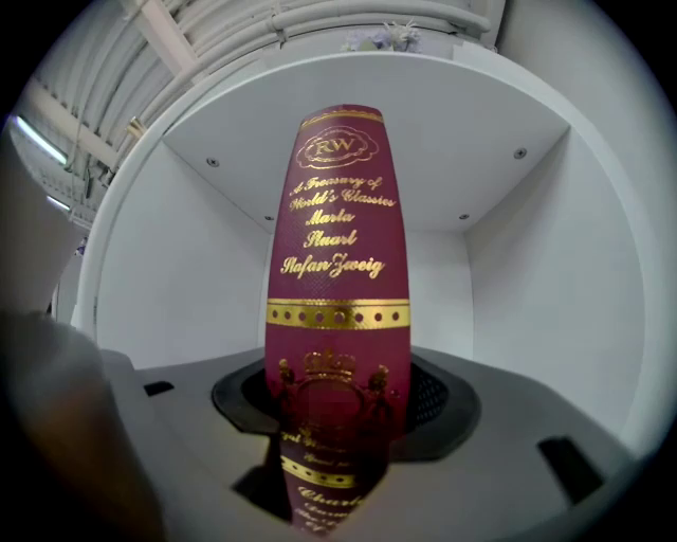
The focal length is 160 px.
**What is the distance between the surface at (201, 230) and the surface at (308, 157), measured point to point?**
17.4 cm

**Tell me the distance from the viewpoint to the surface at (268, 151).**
12.6 cm

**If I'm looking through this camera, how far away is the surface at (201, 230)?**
15.6 cm

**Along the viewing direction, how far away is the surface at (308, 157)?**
7.4 cm

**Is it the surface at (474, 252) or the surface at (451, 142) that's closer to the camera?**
the surface at (451, 142)

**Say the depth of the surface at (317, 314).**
6.3 cm

